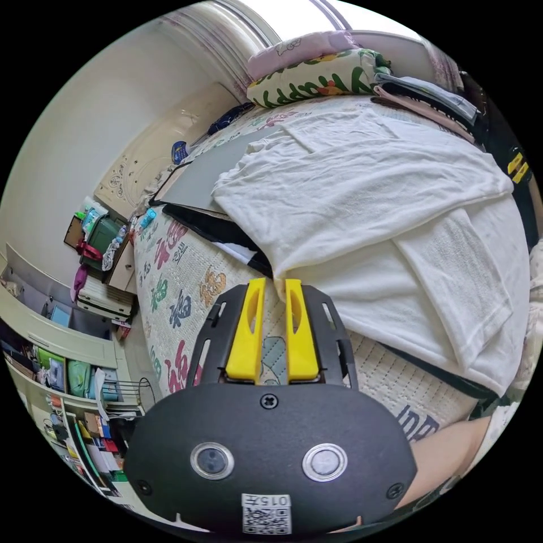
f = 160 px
1. Please determine whether the spot at pixel [202, 225] is closer to the camera than the spot at pixel [397, 362]. Answer yes or no.
No
2. Would you say the spot at pixel [185, 369] sits under 100 cm away from the camera? Answer yes or no.
Yes
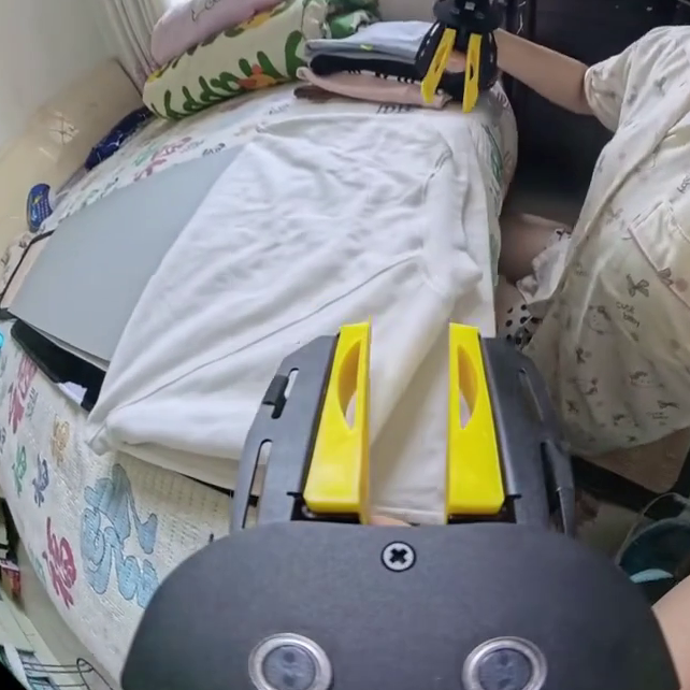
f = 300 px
3. Please determine whether the spot at pixel [443, 225] is closer to the camera than the spot at pixel [535, 174]. Answer yes or no.
Yes
4. Would you say the spot at pixel [416, 139] sits under 34 cm away from the camera? Answer yes or no.
No
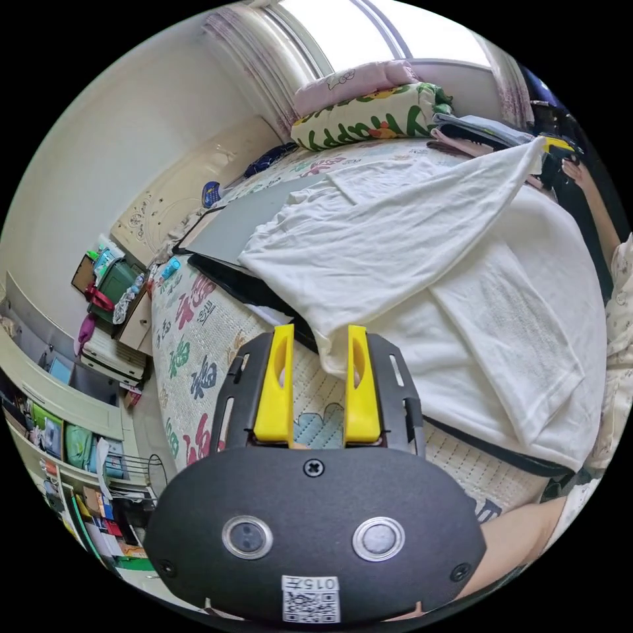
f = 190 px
5. Please determine whether the spot at pixel [366, 240] is closer to the camera than the spot at pixel [444, 248]. Answer yes or no.
No
6. Would you say the spot at pixel [442, 394] sits under 40 cm away from the camera? Answer yes or no.
Yes
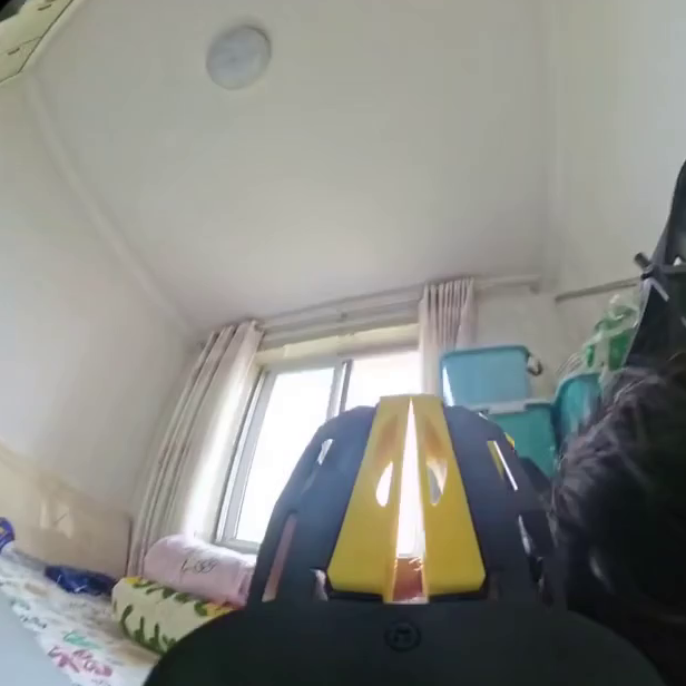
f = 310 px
7. Please determine whether the spot at pixel [187, 500] is closer to the camera than the spot at pixel [164, 585]. Answer yes or no.
No
8. Would you say the spot at pixel [434, 283] sits under 700 cm away from the camera? Answer yes or no.
Yes
